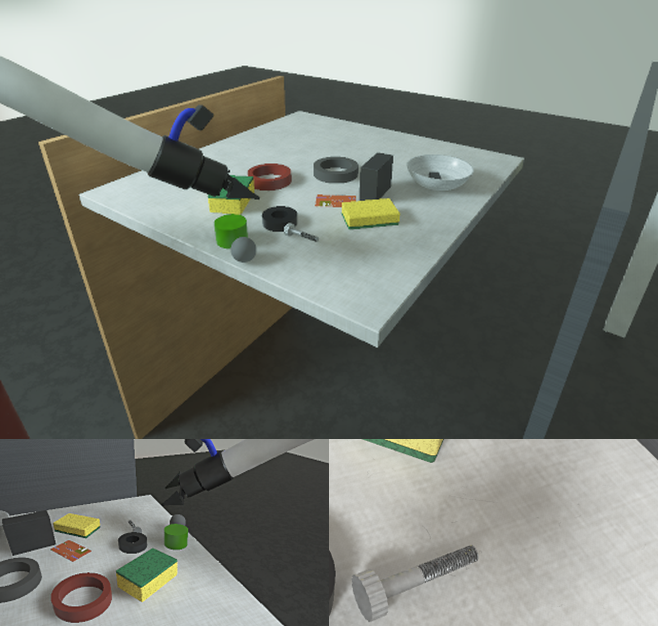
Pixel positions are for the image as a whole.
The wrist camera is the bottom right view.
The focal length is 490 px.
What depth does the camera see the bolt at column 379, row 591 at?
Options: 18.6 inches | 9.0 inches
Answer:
9.0 inches
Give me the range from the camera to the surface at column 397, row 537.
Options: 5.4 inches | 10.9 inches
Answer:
10.9 inches
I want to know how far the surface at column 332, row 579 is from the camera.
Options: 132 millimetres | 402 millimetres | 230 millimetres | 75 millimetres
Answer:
230 millimetres
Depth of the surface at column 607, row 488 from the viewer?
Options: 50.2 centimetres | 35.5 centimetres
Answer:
35.5 centimetres
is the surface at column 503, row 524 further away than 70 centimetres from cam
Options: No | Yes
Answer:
No
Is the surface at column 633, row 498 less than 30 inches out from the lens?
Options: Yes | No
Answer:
Yes
